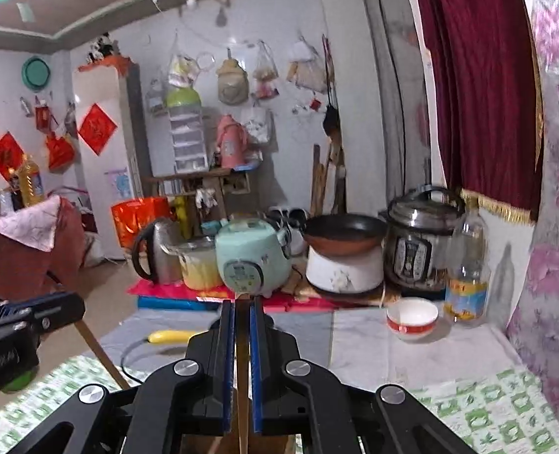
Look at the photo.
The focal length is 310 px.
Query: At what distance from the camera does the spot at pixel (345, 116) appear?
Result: about 79.8 in
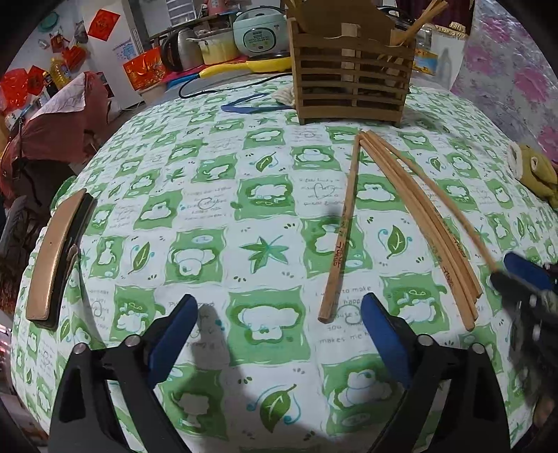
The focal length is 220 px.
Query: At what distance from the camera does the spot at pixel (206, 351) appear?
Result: about 4.1 in
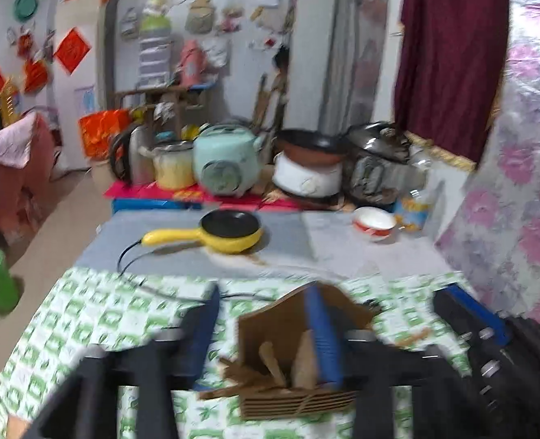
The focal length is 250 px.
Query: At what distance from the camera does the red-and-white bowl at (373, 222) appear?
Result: about 25.0 in
